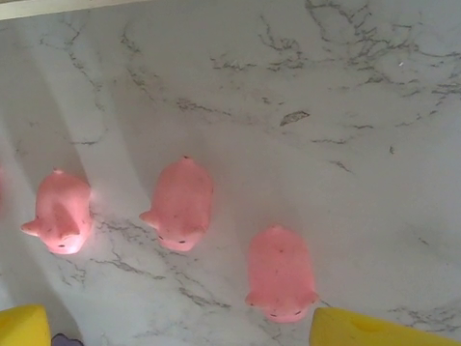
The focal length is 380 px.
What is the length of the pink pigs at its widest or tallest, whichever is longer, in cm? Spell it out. Four centimetres.
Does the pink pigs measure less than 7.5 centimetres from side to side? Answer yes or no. Yes.
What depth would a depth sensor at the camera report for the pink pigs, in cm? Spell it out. Nineteen centimetres.
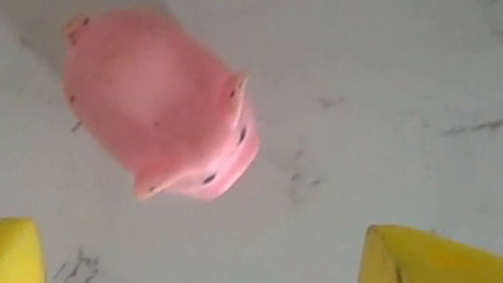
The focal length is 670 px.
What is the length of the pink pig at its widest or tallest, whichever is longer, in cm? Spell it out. Five centimetres.
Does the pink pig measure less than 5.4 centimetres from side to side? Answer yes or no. Yes.
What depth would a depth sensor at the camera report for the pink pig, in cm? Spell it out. Fourteen centimetres.
